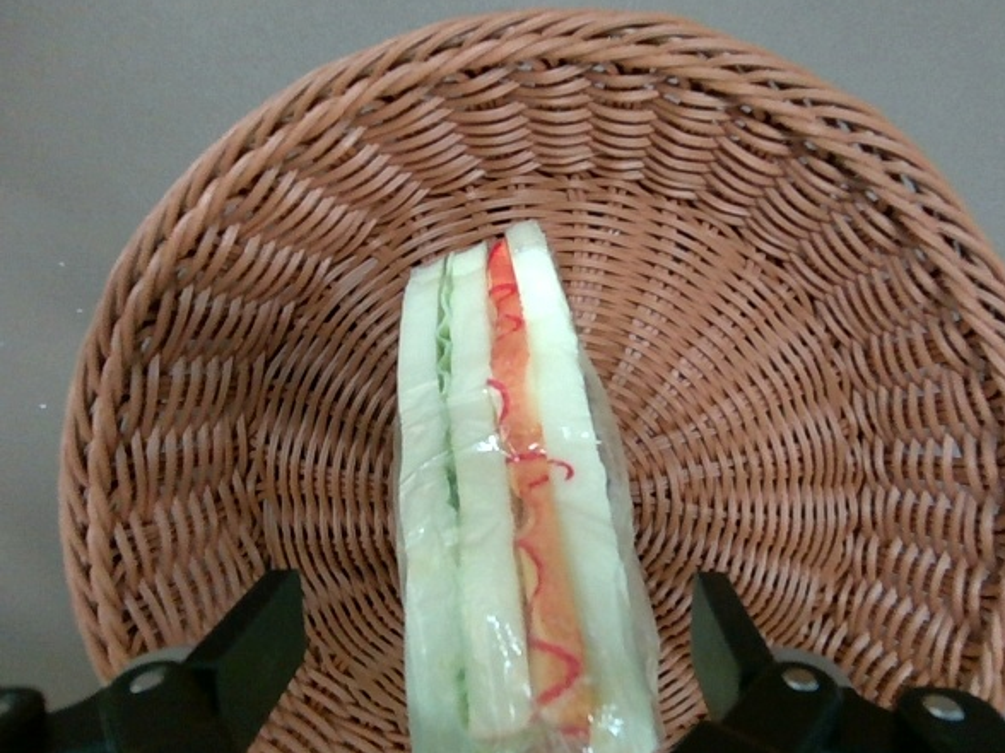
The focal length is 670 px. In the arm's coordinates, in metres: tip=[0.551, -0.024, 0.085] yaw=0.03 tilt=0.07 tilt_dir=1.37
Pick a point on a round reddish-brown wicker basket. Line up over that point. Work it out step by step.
Round reddish-brown wicker basket: pixel (821, 260)
Spot straight below the gripper: (502, 582)
Error right in the picture ≈ 0.102 m
Error up in the picture ≈ 0.081 m
Picture right, in the arm's axes = (cos(yaw), sin(yaw)) = (cos(0.03), sin(0.03)) = (1.000, 0.030)
Picture up, in the arm's axes = (-sin(yaw), cos(yaw)) = (-0.030, 1.000)
Move = error right × picture right + error up × picture up = 0.102 × (1.000, 0.030) + 0.081 × (-0.030, 1.000) = (0.100, 0.084) m
New position = tip + move = (0.551, -0.024) + (0.100, 0.084) = (0.651, 0.060) m
Distance to move = √(0.100² + 0.084²) = 0.131 m
Lined up before the move (within 0.02 m)? 0.131 ≥ 0.02, so no
